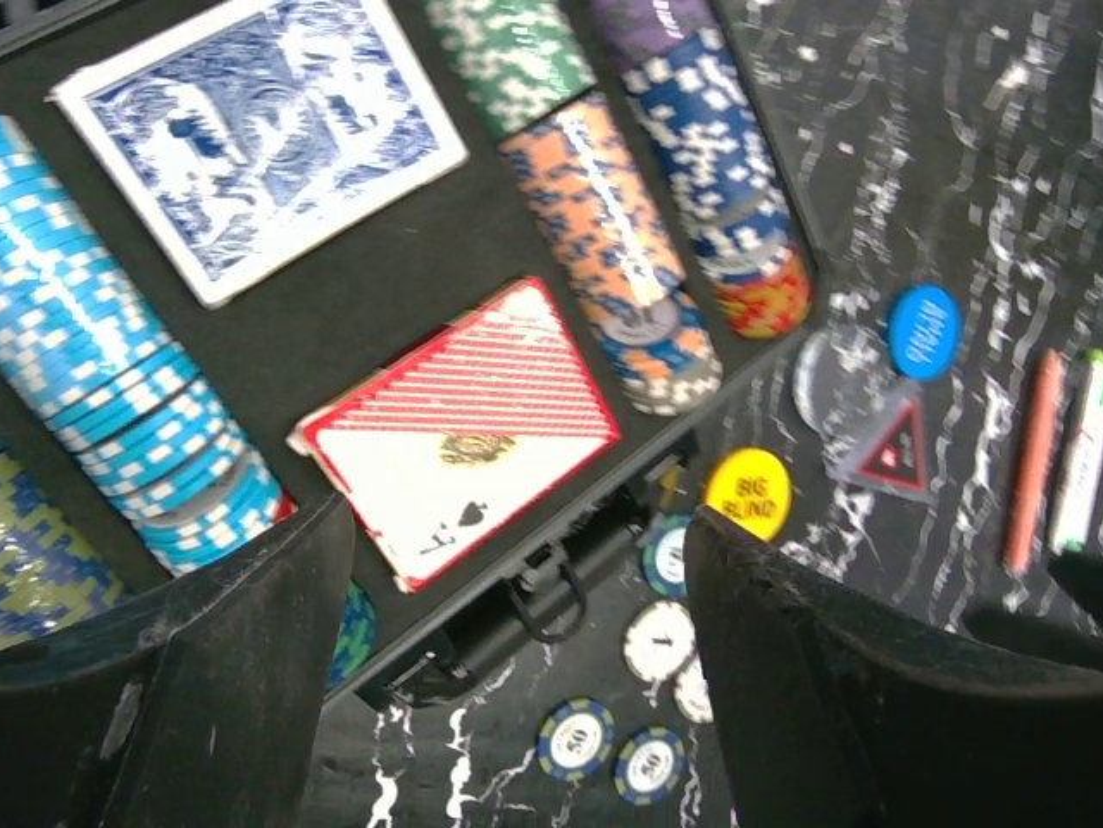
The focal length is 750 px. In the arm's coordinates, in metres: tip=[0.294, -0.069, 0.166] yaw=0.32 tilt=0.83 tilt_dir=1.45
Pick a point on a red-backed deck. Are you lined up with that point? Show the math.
Red-backed deck: pixel (471, 414)
Spot straight below the gripper: (394, 440)
Offset right in the picture ≈ 0.025 m
Offset up in the picture ≈ 0.006 m
Picture right, in the arm's axes = (cos(yaw), sin(yaw)) = (cos(0.32), sin(0.32)) = (0.949, 0.315)
Picture up, in the arm's axes = (-sin(yaw), cos(yaw)) = (-0.315, 0.949)
Move = offset right × picture right + offset up × picture up = 0.025 × (0.949, 0.315) + 0.006 × (-0.315, 0.949) = (0.022, 0.014) m
Goal = tip + move = (0.294, -0.069) + (0.022, 0.014) = (0.316, -0.055) m
Length of the move = √(0.022² + 0.014²) = 0.026 m
Lined up (within 0.02 m)? 0.026 ≥ 0.02, so no
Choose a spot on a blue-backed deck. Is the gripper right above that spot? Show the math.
Blue-backed deck: pixel (261, 138)
Spot straight below the gripper: (394, 440)
Offset right in the picture ≈ -0.035 m
Offset up in the picture ≈ 0.086 m
Picture right, in the arm's axes = (cos(yaw), sin(yaw)) = (cos(0.32), sin(0.32)) = (0.949, 0.315)
Picture up, in the arm's axes = (-sin(yaw), cos(yaw)) = (-0.315, 0.949)
Move = offset right × picture right + offset up × picture up = -0.035 × (0.949, 0.315) + 0.086 × (-0.315, 0.949) = (-0.060, 0.071) m
Goal = tip + move = (0.294, -0.069) + (-0.060, 0.071) = (0.234, 0.002) m
Length of the move = √((-0.060)² + 0.071²) = 0.093 m
Lined up (within 0.02 m)? 0.093 ≥ 0.02, so no
